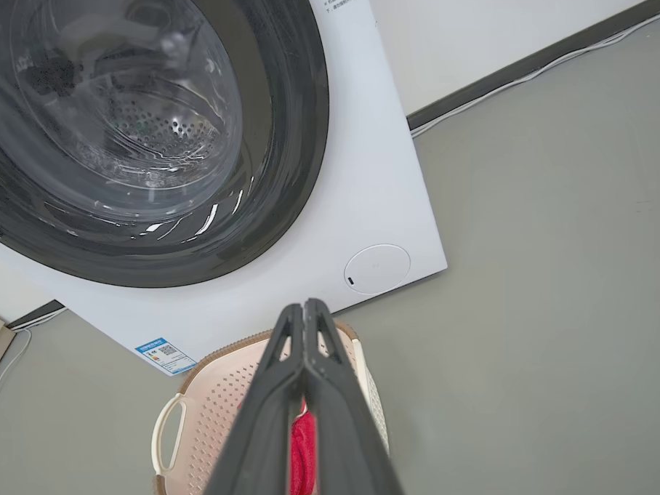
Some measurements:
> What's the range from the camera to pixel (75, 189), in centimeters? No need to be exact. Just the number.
46
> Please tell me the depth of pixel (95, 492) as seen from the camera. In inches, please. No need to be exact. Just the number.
25
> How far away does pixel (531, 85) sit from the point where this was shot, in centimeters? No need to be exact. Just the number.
90
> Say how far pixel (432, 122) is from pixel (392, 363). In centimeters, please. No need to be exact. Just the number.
70
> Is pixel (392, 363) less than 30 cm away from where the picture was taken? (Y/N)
N.
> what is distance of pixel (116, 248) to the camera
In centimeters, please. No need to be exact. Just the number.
49
